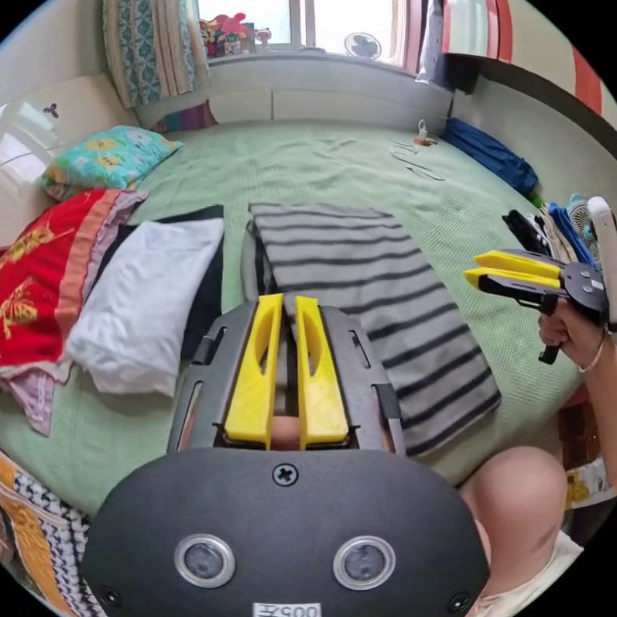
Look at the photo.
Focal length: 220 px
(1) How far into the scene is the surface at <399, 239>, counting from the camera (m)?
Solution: The camera sees the surface at <399, 239> at a depth of 0.436 m.
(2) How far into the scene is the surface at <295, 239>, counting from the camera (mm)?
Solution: Looking through the camera, the surface at <295, 239> is about 367 mm away.
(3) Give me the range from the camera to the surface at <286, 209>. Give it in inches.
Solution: Relative to the camera, the surface at <286, 209> sits at a depth of 16.1 in.
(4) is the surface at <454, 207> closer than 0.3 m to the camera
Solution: No.
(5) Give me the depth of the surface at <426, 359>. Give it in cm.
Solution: From the lens, the surface at <426, 359> is about 28.7 cm away.
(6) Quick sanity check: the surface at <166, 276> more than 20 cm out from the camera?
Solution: Yes.
